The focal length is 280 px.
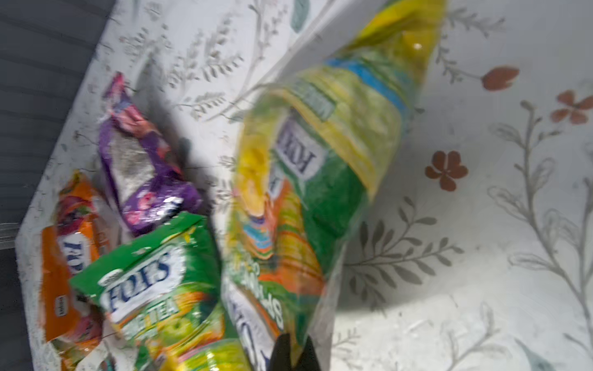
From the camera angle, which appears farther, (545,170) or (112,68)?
(112,68)

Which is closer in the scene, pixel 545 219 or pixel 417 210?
pixel 545 219

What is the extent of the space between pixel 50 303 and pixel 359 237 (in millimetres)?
357

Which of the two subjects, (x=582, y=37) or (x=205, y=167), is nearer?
(x=582, y=37)

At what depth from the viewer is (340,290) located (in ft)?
0.52

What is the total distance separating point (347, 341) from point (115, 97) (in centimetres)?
25.0

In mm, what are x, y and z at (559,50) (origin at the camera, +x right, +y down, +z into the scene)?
(97, -47, 104)

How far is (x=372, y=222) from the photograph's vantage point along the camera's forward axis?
0.484 ft

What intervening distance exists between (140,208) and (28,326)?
0.75m

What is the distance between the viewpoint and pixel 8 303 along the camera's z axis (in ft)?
2.13

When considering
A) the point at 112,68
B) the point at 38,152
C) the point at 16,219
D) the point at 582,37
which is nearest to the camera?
the point at 582,37

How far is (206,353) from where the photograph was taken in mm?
185

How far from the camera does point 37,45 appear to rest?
36.8 cm

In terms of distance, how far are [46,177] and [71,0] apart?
1.030 feet

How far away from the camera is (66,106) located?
0.47 meters

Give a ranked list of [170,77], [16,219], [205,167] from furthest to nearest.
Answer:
[16,219] → [170,77] → [205,167]

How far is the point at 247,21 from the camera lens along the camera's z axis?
0.20 metres

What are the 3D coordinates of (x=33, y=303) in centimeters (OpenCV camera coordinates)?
(-56.7, 24.0, 58.6)

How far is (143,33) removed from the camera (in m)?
0.28

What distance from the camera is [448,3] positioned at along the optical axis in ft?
0.41

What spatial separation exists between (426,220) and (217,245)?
0.16m

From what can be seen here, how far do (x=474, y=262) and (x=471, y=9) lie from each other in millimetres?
102

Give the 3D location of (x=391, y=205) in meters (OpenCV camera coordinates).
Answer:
(0.048, 0.010, 0.142)
